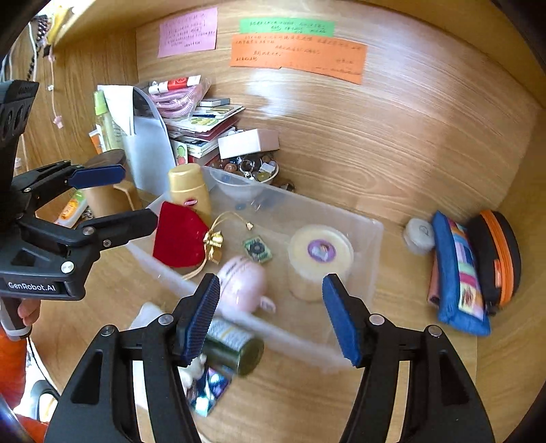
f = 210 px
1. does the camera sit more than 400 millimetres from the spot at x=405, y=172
no
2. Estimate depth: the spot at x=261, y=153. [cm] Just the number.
32.5
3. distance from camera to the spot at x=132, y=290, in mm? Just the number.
220
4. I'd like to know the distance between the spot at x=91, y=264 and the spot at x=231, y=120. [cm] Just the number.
31.1
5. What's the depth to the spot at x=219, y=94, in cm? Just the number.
31.6
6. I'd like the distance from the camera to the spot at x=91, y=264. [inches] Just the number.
3.1
